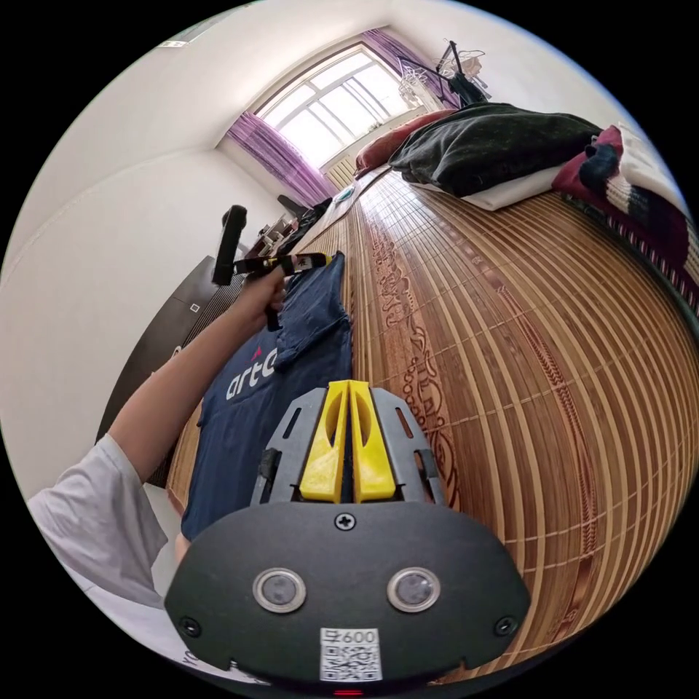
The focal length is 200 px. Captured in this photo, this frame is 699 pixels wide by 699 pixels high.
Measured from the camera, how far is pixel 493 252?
0.175m

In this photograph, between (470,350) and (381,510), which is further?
(470,350)

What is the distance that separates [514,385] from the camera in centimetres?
11.5

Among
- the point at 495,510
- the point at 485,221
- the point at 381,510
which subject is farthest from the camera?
the point at 485,221

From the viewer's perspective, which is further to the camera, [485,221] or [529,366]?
[485,221]

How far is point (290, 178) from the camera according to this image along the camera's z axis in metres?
2.963

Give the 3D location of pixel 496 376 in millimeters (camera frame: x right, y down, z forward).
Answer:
(111, 14, 128)

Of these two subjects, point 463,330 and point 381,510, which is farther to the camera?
point 463,330

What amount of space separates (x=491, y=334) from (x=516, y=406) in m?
0.064

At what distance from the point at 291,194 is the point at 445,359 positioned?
15.676ft

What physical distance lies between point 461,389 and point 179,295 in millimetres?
2326

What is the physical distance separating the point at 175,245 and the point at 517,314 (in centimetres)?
288.2

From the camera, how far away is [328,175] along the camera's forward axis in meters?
3.056

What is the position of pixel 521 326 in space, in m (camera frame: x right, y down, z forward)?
(0.139, -0.024, 0.126)

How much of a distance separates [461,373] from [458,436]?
0.167 ft

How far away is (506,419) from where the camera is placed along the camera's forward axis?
11.0 cm

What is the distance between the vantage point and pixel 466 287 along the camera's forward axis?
183 millimetres

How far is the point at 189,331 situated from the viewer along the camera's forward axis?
61.41 inches

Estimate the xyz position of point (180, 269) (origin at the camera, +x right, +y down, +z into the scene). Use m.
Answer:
(-1.796, -0.952, 1.676)

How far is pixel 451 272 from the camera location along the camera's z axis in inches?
8.10

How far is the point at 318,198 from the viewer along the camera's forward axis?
3353mm

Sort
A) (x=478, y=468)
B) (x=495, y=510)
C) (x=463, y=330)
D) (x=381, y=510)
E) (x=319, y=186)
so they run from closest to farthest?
(x=381, y=510) < (x=495, y=510) < (x=478, y=468) < (x=463, y=330) < (x=319, y=186)

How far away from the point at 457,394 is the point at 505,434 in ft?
0.163
